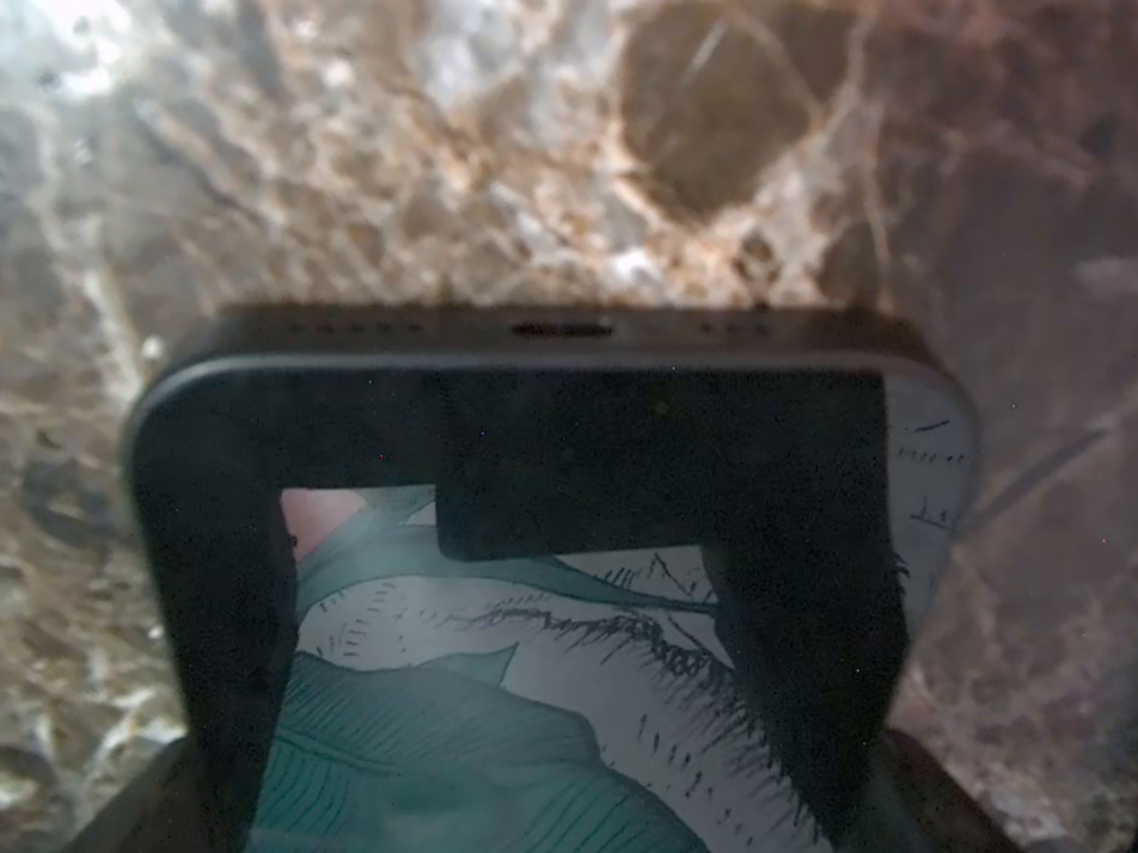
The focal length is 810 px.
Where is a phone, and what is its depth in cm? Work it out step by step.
Position in the image: (548, 554)
Endpoints: (176, 659), (903, 659)
Apparent size = 903 - 176 = 727 px
Actual size ≈ 6.7 cm
Depth = focal length · actual size / apparent size = 810 · 6.7 / 727 = 7.5 cm
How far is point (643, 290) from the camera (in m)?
0.07
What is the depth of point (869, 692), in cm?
7.8
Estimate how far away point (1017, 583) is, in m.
0.09
